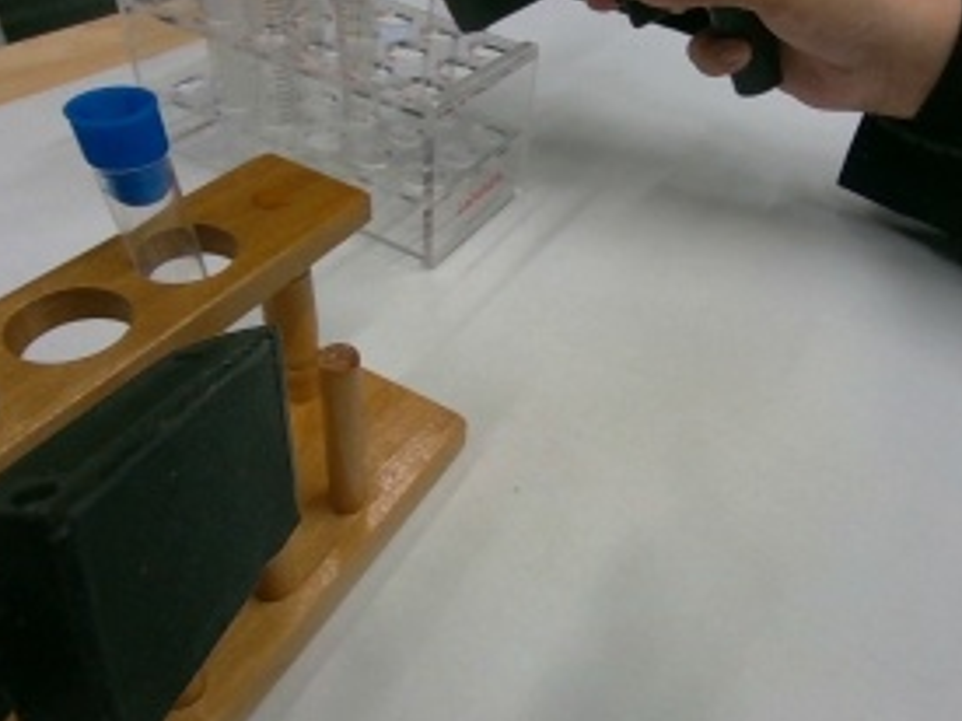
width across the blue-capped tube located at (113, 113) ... 1.3 cm.
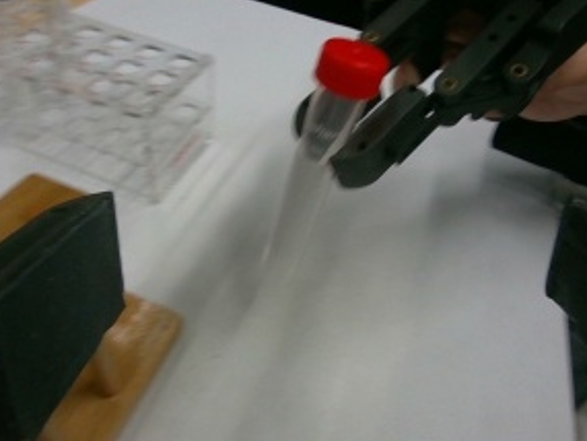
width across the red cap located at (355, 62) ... 1.9 cm.
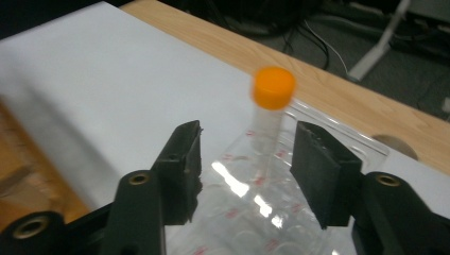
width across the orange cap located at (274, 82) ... 1.9 cm.
